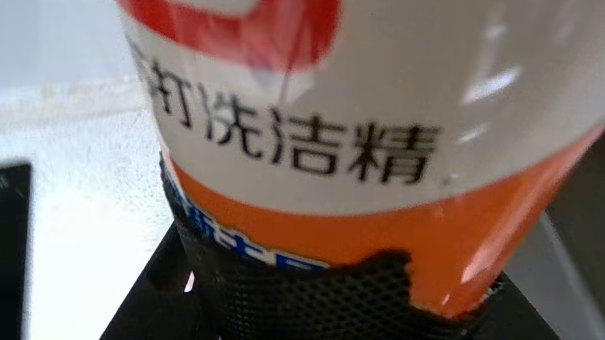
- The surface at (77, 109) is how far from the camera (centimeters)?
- 51.1 centimeters.
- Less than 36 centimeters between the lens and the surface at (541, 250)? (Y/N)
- N.
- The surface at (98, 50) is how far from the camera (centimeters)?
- 45.8 centimeters.
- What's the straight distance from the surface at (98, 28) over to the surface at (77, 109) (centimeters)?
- 12.8 centimeters.
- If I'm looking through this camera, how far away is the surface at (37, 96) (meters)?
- 0.491 meters.
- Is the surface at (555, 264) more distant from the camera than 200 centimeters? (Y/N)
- N.
